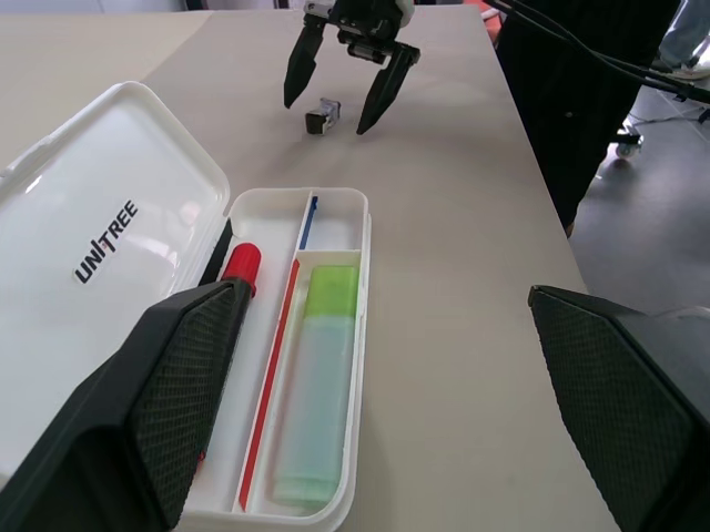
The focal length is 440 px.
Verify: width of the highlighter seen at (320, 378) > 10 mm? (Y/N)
Y.

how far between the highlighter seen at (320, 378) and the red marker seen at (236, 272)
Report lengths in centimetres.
About 8.2 cm.

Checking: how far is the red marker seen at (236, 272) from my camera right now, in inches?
About 9.6 in.

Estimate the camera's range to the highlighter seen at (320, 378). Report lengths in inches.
About 7.9 in.

